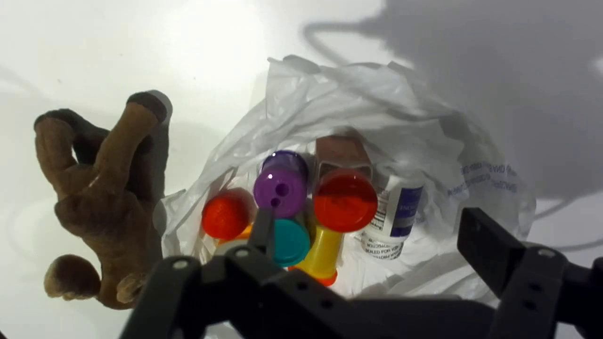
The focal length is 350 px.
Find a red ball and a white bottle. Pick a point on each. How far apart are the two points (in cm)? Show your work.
Red ball: pixel (226, 215), depth ~ 31.7 cm
White bottle: pixel (395, 209), depth ~ 30.1 cm
Offset across the image ~ 15.1 cm
Depth offset = 31.7 - 30.1 = 1.6 cm
Straight-line distance = sqrt(offset across the image**2 + depth offset**2) = sqrt(15.1**2 + 1.6**2) = 15.2 cm
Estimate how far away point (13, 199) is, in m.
0.365
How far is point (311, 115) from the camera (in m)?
0.266
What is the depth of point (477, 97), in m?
0.311
